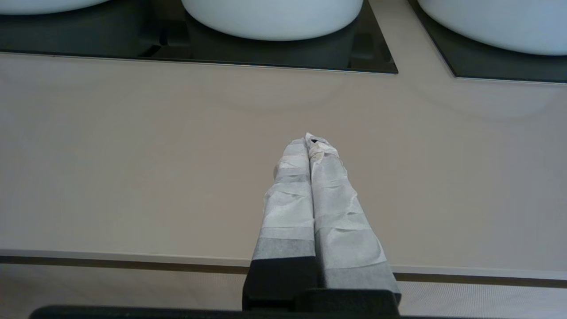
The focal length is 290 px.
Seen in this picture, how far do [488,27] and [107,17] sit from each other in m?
0.582

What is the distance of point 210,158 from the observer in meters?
0.279

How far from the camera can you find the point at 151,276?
21.6cm

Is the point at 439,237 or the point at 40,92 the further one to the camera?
the point at 40,92

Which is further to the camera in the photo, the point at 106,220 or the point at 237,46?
the point at 237,46

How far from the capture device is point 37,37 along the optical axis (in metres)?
0.403

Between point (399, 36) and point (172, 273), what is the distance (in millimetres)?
452

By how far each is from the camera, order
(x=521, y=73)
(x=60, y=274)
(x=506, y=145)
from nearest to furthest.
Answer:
1. (x=60, y=274)
2. (x=506, y=145)
3. (x=521, y=73)

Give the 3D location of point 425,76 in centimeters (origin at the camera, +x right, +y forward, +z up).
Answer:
(18.9, 38.2, 11.4)

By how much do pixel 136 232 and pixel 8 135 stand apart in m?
0.192

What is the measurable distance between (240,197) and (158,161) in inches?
3.57

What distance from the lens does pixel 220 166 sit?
0.900 feet

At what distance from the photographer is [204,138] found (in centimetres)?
29.6

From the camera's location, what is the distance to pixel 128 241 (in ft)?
0.737

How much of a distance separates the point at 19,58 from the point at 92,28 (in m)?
0.104

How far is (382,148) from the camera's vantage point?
29.7 cm

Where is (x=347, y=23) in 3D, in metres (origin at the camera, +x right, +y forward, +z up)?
(0.096, 0.438, 0.212)

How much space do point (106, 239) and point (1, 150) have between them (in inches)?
6.40

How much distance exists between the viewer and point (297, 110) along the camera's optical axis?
0.328 meters

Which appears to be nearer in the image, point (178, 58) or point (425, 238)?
point (425, 238)

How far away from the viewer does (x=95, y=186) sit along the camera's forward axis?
25.5cm

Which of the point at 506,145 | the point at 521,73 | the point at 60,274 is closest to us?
the point at 60,274

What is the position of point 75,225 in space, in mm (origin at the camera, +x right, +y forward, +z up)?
(-172, 231, -53)
